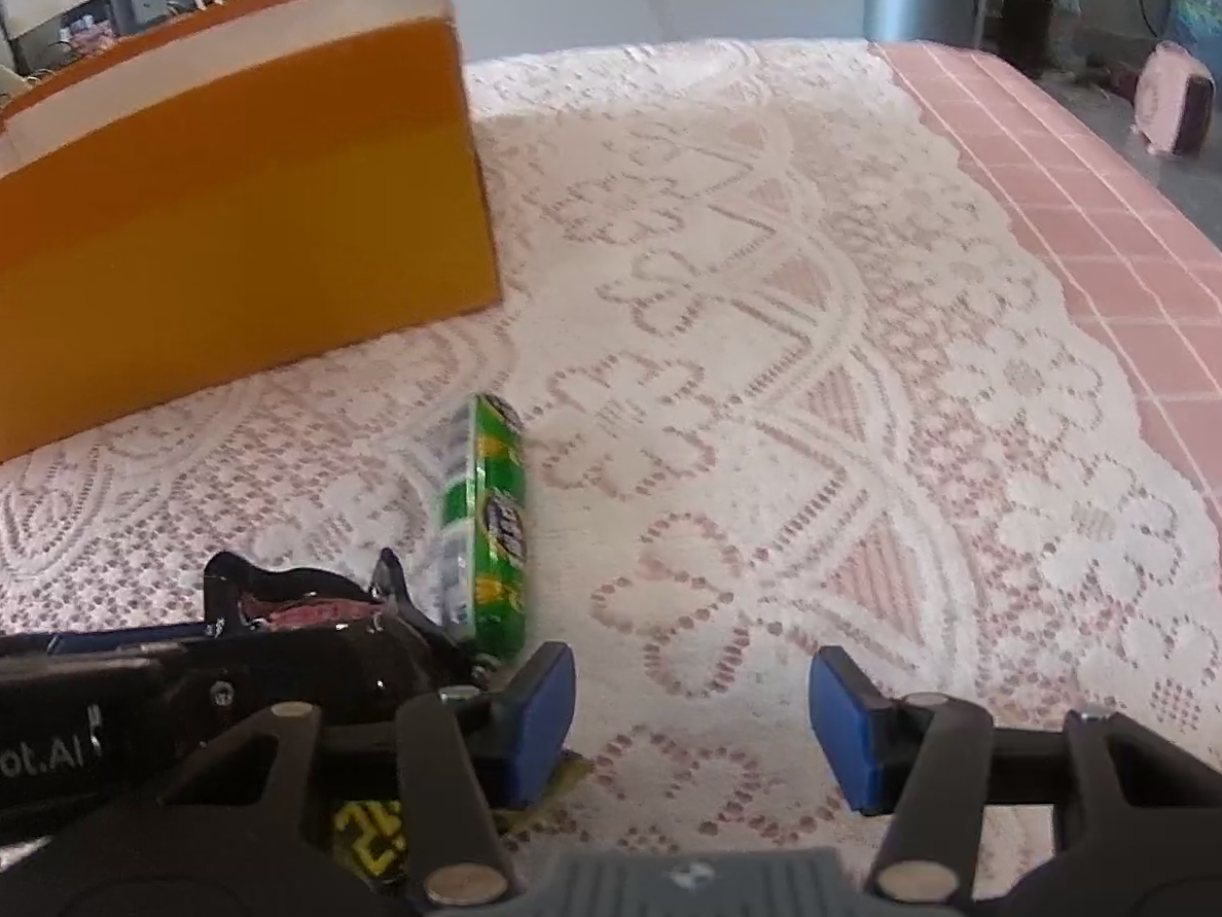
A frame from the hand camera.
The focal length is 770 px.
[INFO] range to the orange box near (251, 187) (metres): 0.213
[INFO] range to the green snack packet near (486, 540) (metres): 0.187
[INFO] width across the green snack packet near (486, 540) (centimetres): 2.2
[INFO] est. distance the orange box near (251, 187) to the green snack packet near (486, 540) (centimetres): 15.0
